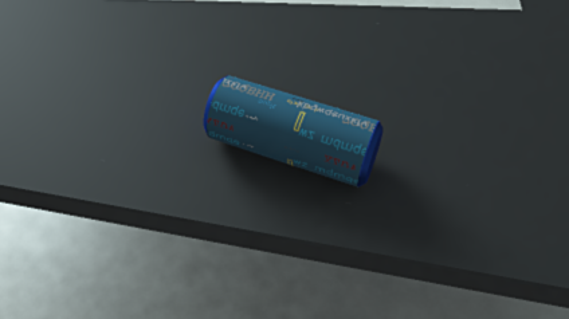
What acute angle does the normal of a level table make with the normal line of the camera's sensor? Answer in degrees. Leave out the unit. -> 34
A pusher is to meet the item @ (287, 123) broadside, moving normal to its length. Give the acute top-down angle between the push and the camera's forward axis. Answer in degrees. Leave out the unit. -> 21
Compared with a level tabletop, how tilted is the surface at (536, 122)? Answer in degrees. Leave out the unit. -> 0
